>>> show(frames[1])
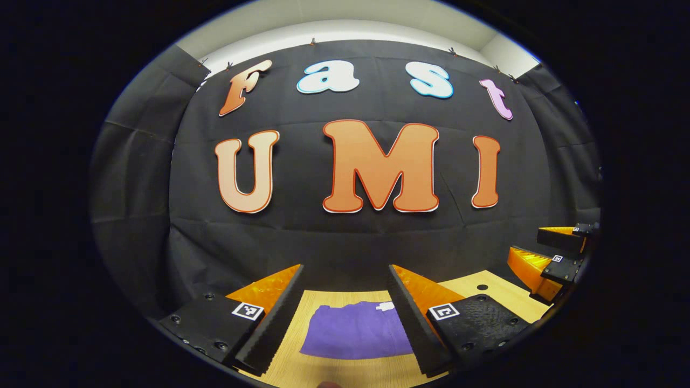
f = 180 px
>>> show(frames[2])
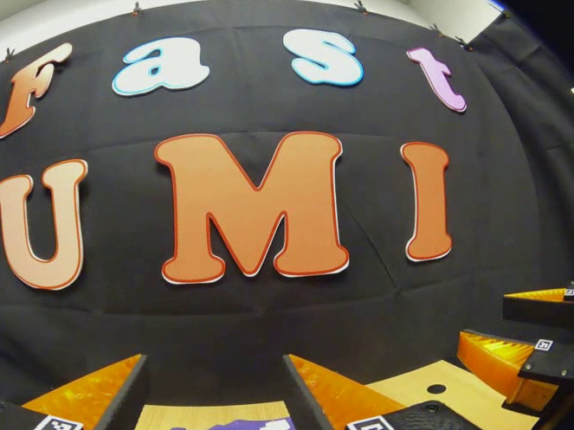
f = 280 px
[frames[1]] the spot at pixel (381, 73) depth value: 0.466 meters.
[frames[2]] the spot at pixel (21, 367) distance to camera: 0.360 meters.
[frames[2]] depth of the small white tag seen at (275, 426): 0.426 meters.
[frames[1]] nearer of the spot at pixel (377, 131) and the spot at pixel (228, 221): The spot at pixel (377, 131).
